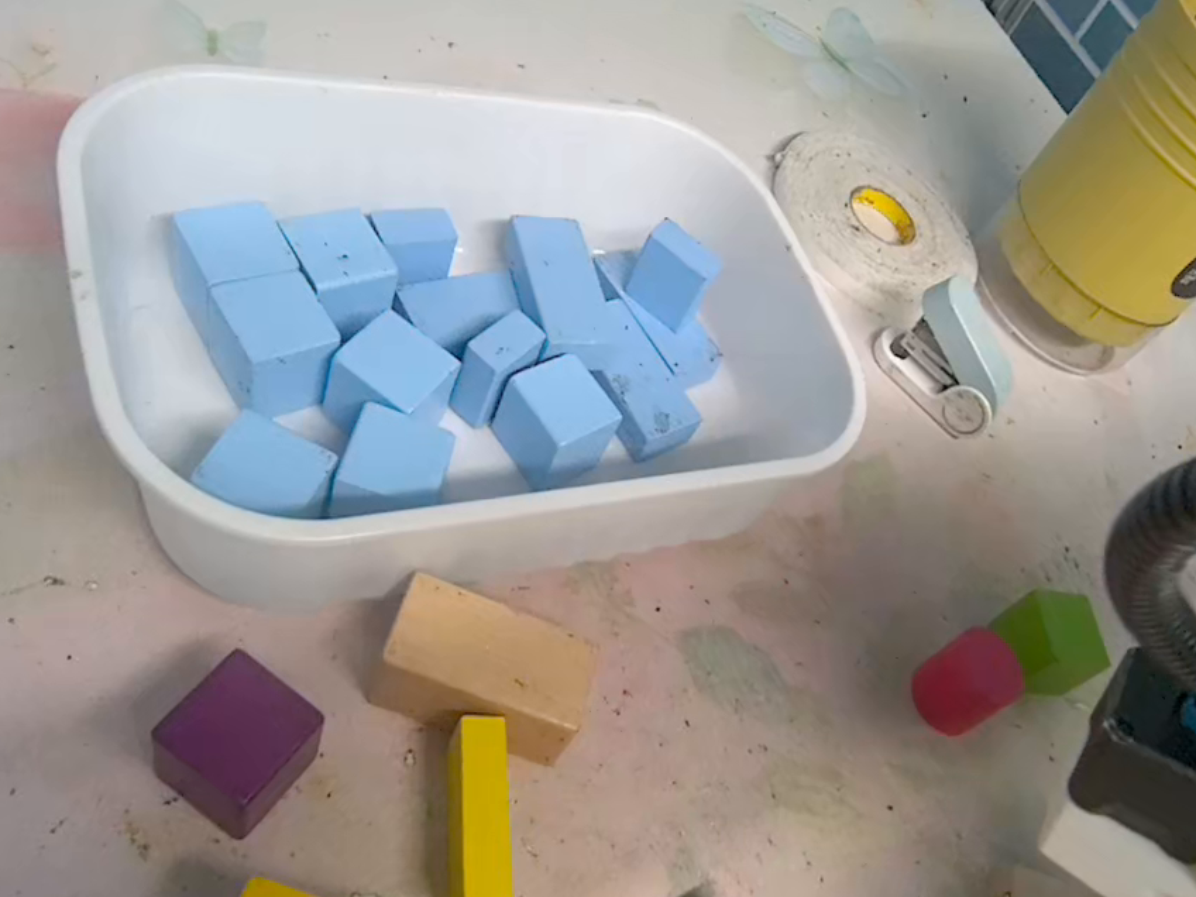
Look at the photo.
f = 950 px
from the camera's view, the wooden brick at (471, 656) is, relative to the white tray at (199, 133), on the right.
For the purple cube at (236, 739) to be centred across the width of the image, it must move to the right.
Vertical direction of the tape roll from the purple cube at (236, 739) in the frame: up
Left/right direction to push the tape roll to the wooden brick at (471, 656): left.
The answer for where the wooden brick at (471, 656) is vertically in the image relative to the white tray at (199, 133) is down.
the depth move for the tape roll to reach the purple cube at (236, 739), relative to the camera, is closer
